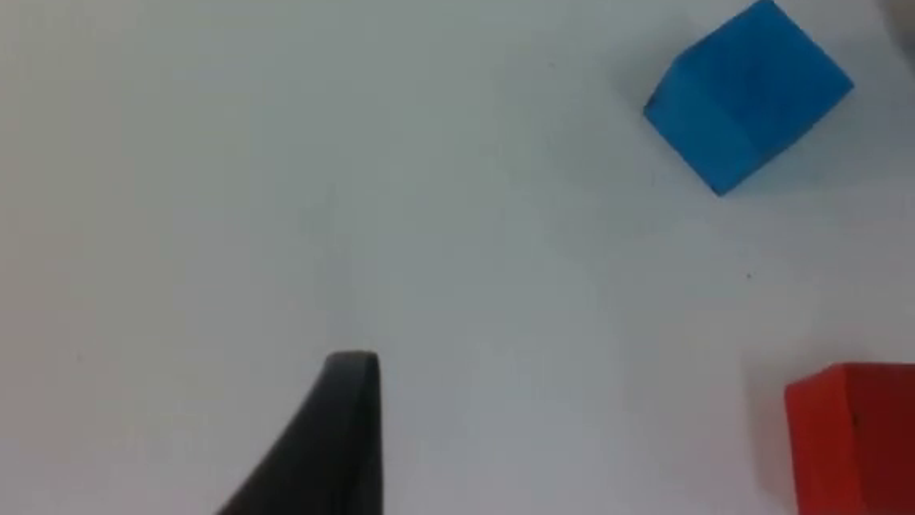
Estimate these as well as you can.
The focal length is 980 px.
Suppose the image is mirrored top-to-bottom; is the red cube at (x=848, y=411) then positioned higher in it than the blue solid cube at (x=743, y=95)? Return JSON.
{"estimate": "yes"}

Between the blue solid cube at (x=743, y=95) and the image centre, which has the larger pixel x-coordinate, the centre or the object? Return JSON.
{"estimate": "the object"}

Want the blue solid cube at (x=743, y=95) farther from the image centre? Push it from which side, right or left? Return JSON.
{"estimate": "left"}

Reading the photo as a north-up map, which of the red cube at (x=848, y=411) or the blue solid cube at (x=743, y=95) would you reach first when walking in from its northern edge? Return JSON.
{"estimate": "the blue solid cube"}

